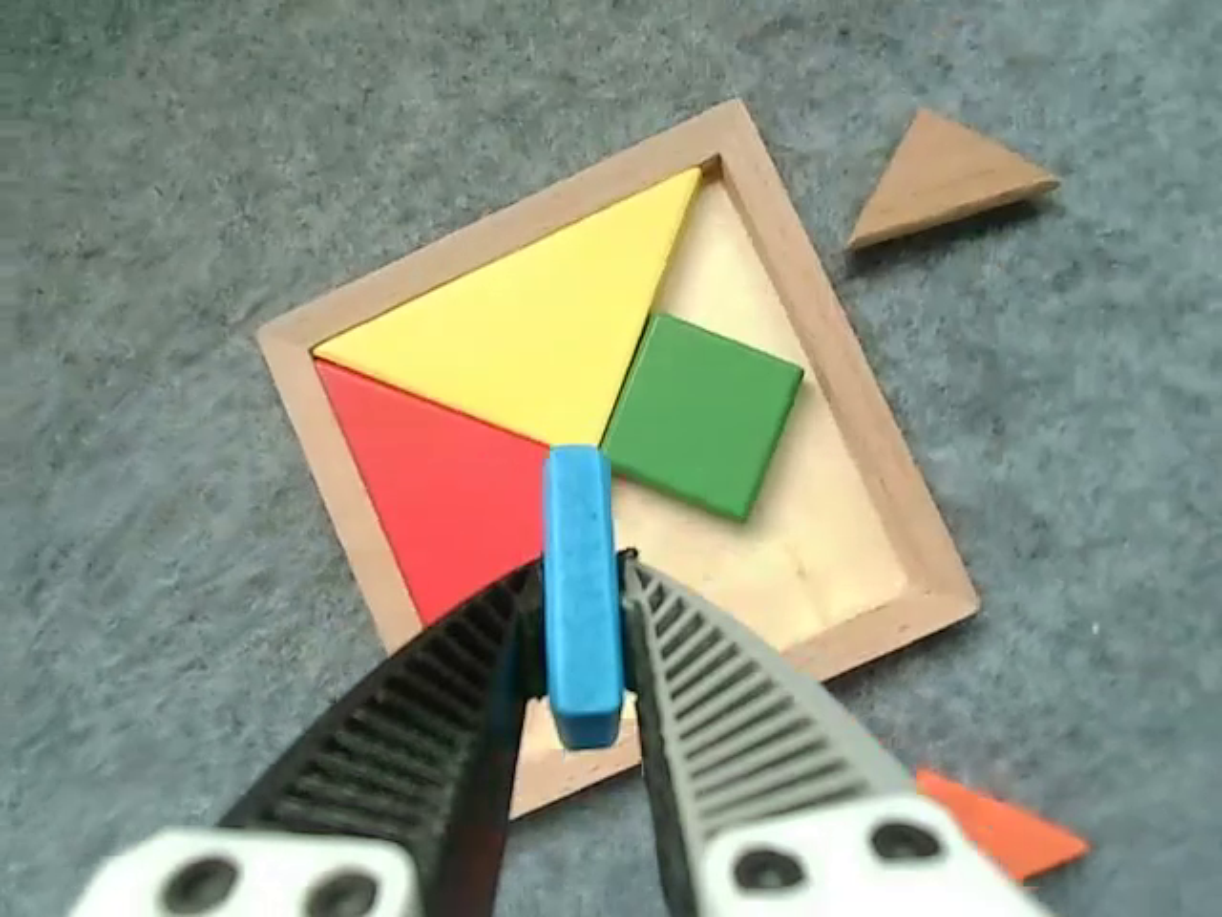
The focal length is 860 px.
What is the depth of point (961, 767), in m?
0.188
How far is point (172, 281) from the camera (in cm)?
20.7
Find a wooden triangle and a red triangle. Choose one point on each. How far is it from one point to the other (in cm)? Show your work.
Wooden triangle: at (946, 176), depth ≈ 18.6 cm
Red triangle: at (449, 497), depth ≈ 18.9 cm
Gap in the image plane ≈ 12.8 cm
Depth gap = 18.9 - 18.6 = 0.3 cm
Distance = sqrt(gap in the image plane^2 + depth gap^2) = sqrt(12.8^2 + 0.3^2) = 12.8 cm
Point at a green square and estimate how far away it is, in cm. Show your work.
Location: (705, 413)
Opposite edges: (668, 495), (731, 338)
Span in pixels = sqrt((731 - 668)^2 + (495 - 338)^2) = 169 px
Actual span ≈ 3.6 cm
Depth = focal length * actual span / span in pixels = 860 * 3.6 / 169 = 18.3 cm
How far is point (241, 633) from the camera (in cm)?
20.0
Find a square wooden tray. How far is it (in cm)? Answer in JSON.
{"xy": [854, 379], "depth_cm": 18.6}
